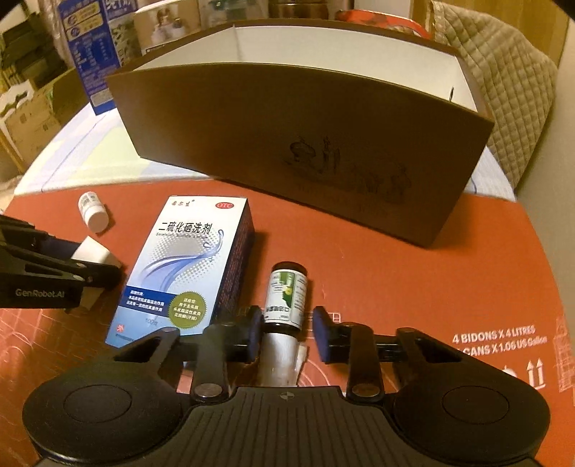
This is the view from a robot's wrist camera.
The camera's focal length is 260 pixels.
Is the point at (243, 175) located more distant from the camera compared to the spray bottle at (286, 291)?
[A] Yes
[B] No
A
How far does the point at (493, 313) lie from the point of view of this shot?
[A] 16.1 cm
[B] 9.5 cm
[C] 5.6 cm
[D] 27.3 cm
A
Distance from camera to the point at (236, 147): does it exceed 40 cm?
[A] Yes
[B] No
B
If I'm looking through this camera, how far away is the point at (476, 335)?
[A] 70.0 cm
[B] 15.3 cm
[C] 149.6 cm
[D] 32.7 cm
B
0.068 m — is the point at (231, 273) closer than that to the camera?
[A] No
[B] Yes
A
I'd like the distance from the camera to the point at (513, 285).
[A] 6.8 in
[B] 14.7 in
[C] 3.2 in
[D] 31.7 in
A
